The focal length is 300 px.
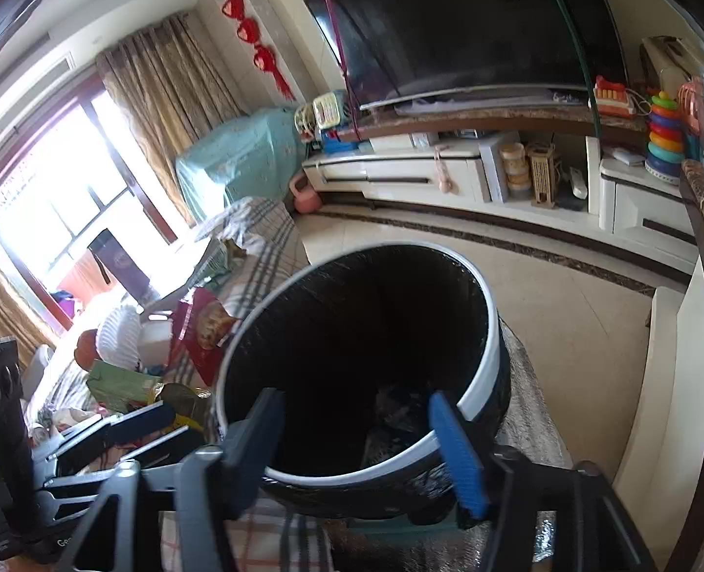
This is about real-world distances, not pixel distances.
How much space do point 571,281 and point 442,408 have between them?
0.876 meters

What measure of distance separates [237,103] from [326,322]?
282.4 cm

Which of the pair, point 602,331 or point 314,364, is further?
point 602,331

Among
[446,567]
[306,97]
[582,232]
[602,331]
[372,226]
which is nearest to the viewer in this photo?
[446,567]

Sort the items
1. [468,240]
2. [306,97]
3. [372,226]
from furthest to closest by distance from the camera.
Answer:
[306,97], [372,226], [468,240]

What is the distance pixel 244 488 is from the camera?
66 mm

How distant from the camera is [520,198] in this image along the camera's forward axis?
3.006 feet

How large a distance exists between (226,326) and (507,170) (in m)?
0.990

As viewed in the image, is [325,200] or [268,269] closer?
[268,269]

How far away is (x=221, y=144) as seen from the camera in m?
1.827

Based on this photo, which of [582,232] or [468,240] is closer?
[582,232]

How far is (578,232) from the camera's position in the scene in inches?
29.43

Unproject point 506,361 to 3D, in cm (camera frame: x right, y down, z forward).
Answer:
(8.7, 4.1, 15.0)

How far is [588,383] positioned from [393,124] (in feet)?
3.609

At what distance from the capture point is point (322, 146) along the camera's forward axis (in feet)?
5.401

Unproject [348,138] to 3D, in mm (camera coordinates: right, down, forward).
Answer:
(-16, -716, 1331)

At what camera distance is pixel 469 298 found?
0.201m

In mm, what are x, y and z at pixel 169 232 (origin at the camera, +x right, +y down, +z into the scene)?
(-1648, -521, 2356)

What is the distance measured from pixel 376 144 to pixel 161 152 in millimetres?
1873

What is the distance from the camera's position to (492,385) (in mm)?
132

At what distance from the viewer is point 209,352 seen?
0.255m

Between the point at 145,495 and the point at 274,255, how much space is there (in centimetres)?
39.9

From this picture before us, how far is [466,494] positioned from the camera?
6.5 centimetres
